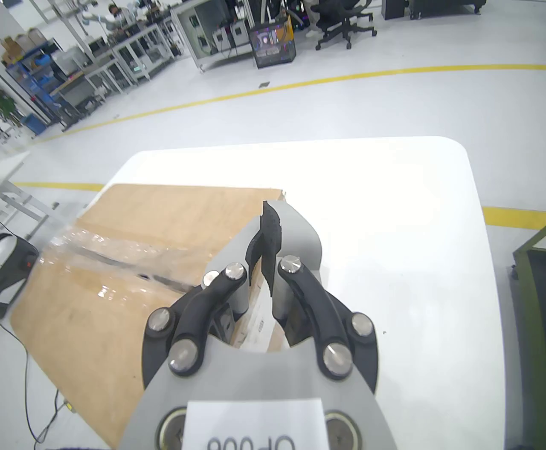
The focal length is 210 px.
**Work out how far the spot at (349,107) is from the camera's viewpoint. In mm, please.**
1547 millimetres

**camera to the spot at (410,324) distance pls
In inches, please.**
9.5 inches

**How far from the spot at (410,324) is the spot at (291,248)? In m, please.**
0.253 metres

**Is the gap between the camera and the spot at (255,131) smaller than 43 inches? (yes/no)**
no

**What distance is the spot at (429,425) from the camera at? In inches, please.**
7.3 inches

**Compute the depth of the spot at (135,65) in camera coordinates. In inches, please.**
155.2 inches

